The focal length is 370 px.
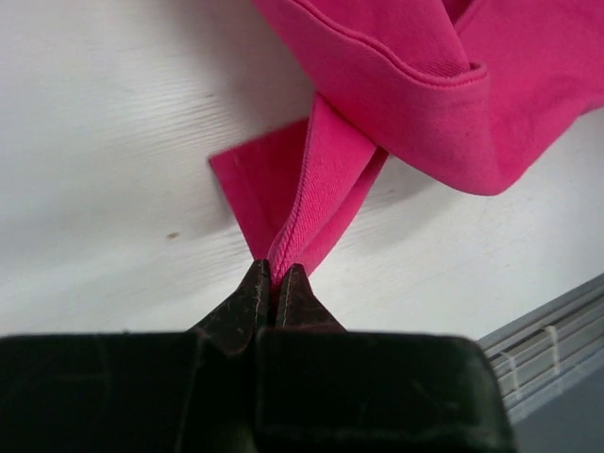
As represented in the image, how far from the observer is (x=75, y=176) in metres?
0.226

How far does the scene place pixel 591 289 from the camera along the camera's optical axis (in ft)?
1.539

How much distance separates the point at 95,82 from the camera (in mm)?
221

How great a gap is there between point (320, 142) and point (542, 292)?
391 millimetres

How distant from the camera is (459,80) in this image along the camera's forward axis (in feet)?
0.533

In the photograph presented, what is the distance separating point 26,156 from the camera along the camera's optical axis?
21.4 centimetres

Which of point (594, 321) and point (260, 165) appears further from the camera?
point (594, 321)

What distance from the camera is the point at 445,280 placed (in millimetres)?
364

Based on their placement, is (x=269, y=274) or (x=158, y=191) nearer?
(x=269, y=274)

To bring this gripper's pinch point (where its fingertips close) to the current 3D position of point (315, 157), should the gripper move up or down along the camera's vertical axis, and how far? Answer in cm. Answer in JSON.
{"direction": "up", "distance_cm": 5.1}

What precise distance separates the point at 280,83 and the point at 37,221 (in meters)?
0.182

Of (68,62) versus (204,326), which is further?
(68,62)

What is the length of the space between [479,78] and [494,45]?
11.9 centimetres

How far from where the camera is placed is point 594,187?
1.423ft

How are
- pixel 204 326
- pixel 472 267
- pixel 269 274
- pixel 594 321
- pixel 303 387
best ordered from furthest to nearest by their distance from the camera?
1. pixel 594 321
2. pixel 472 267
3. pixel 269 274
4. pixel 204 326
5. pixel 303 387

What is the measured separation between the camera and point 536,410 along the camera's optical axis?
467 mm

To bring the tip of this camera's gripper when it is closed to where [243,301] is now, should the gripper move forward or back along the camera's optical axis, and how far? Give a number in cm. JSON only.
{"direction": "back", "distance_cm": 4.8}

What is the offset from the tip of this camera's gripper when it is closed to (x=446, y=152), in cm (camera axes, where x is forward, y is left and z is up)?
(4.0, -8.3, 5.7)

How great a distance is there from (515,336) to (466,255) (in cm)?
14.1

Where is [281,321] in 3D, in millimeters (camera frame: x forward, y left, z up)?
(87, 3, -22)

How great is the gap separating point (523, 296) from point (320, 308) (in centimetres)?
41.1

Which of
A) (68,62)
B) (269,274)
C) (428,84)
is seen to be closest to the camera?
(269,274)

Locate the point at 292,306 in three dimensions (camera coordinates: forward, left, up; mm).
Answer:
(96, 1, -20)

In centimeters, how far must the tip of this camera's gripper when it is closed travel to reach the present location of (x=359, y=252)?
17.9

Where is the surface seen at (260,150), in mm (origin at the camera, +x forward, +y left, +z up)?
(261, 25, 56)

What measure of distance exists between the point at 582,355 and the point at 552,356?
0.067 metres

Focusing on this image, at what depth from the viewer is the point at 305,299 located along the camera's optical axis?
102 mm
